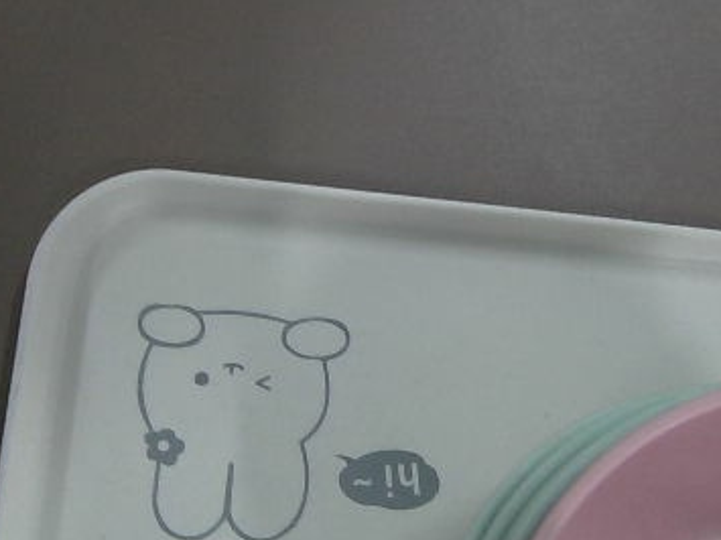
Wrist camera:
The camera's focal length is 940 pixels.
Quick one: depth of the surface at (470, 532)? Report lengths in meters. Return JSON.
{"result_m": 0.267}
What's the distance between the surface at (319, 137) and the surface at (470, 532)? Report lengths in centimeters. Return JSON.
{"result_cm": 12.4}
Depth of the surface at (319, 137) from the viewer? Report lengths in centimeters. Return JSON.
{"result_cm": 28.8}
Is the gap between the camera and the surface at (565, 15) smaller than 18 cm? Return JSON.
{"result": false}
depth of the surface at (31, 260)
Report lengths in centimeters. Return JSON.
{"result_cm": 26.8}
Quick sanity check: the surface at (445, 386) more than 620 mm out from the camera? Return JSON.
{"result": false}
